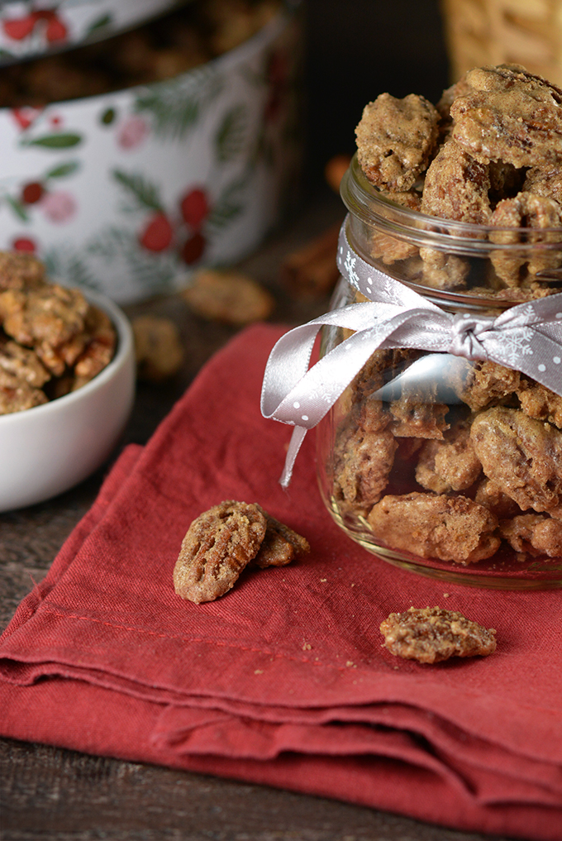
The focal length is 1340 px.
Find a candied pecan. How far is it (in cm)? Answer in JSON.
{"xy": [436, 526], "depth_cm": 34.0}
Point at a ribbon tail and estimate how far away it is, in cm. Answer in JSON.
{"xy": [292, 455], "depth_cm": 37.2}
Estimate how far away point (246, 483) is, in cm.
39.9
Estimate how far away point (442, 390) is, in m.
0.34
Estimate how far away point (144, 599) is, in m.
0.35
